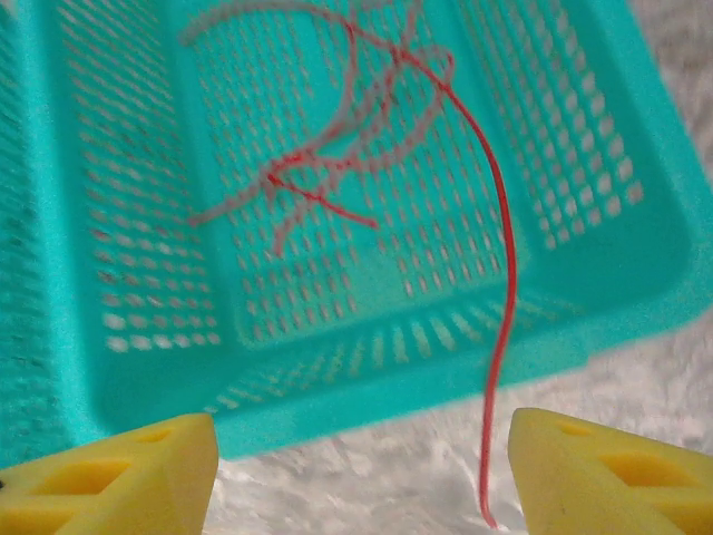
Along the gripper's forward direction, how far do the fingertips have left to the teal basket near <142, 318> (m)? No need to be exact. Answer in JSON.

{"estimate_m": 0.11}

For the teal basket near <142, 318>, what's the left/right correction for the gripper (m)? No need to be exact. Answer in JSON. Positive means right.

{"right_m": -0.11}

